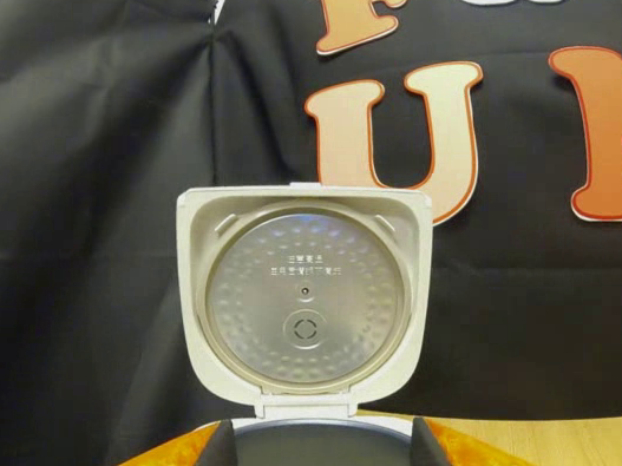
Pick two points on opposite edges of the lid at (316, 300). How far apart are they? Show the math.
True size ≈ 23.8 cm
Edge pixels: (182, 300), (426, 300)
Apparent size = 426 − 182 = 244 px
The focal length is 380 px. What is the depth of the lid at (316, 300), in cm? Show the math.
Depth = focal length × true size ÷ apparent size = 380 × 23.8 ÷ 244 = 37.1 cm
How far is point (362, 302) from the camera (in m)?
0.363
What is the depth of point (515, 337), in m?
0.540
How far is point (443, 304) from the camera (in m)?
0.578
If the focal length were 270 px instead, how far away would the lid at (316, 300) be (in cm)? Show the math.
Depth = focal length × true size ÷ apparent size = 270 × 23.8 ÷ 244 = 26.3 cm
